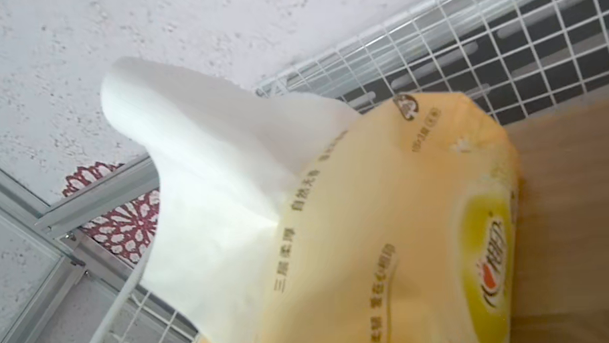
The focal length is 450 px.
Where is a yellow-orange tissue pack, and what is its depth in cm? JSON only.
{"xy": [332, 255], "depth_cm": 12.1}
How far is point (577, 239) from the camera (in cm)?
15.5
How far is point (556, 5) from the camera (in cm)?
31.0
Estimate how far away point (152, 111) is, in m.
0.137
